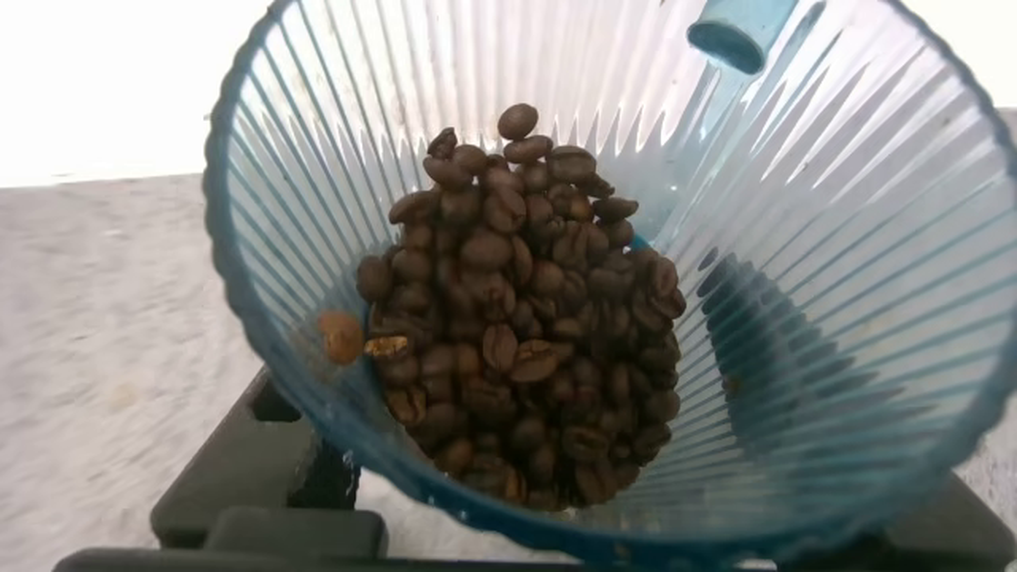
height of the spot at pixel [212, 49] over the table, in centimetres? Approx. 7.8 centimetres.
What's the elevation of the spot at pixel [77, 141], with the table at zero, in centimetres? Approx. 2.8 centimetres.
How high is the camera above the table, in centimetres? Approx. 24.7 centimetres.
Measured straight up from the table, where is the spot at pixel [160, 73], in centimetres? Approx. 6.7 centimetres.
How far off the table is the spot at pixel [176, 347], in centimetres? Approx. 0.0 centimetres.
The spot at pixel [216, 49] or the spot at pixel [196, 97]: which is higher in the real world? The spot at pixel [216, 49].
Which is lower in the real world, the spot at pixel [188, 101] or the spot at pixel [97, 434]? The spot at pixel [97, 434].
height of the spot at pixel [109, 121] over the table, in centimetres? Approx. 4.1 centimetres.
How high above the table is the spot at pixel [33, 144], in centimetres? Approx. 2.8 centimetres.
